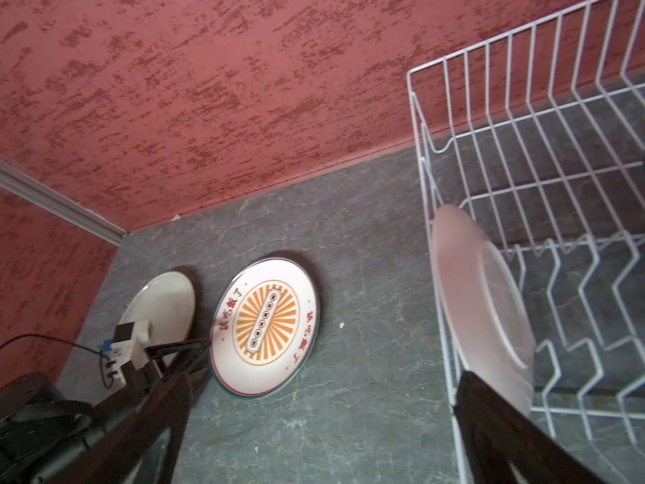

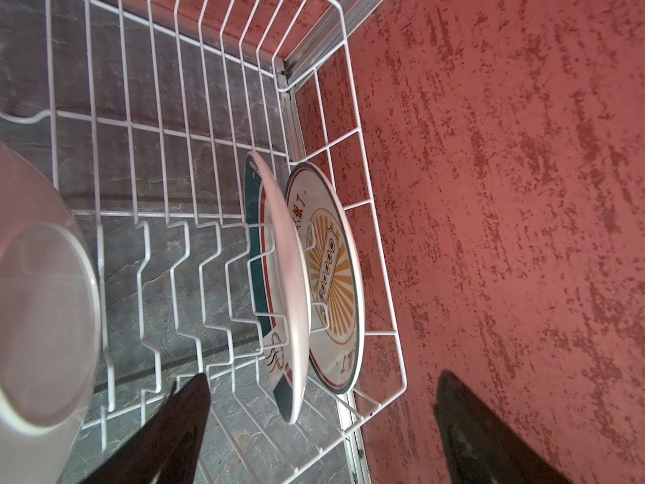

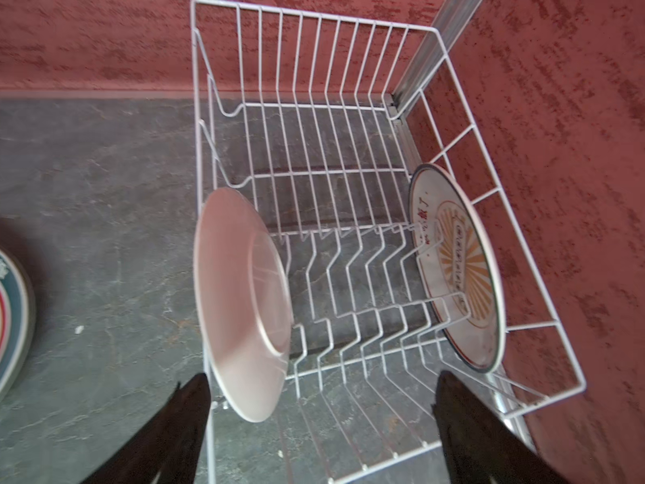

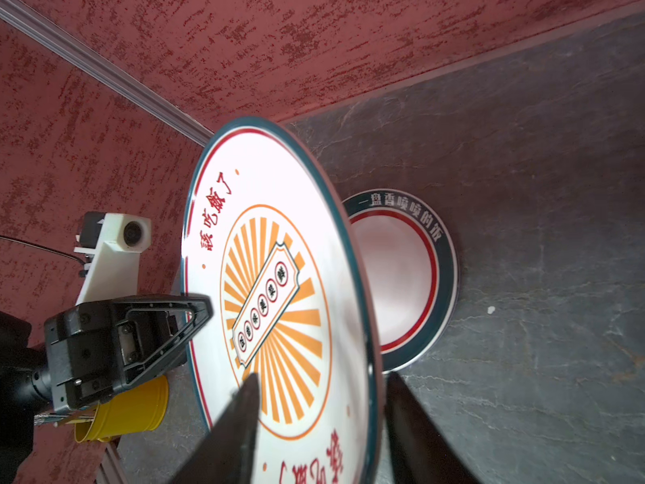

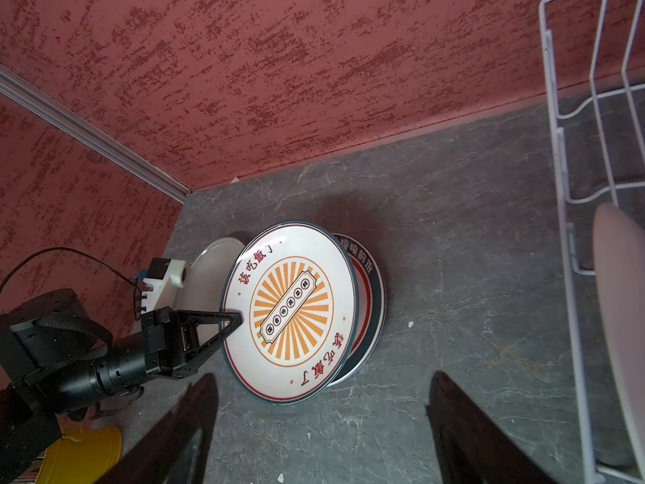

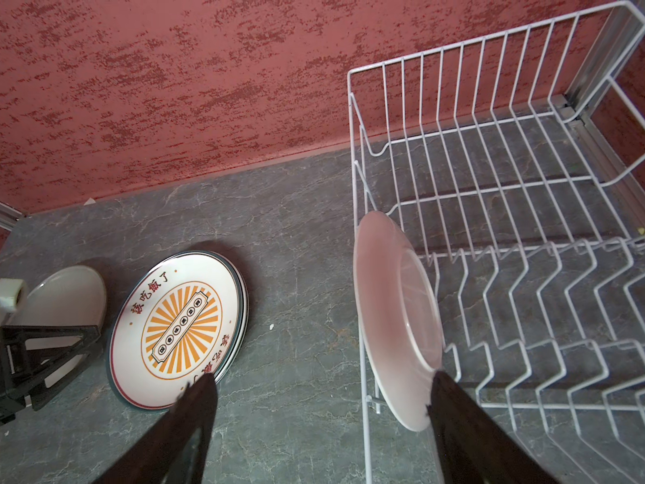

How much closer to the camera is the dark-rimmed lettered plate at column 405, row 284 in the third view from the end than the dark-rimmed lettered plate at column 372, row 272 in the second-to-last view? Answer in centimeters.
5.4
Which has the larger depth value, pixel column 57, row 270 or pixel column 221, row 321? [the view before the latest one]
pixel column 57, row 270
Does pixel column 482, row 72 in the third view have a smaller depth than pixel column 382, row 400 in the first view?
No
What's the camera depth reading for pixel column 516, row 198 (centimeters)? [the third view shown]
36.9
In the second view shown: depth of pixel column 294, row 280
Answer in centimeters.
14.6
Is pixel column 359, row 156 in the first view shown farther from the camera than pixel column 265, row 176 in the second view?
Yes
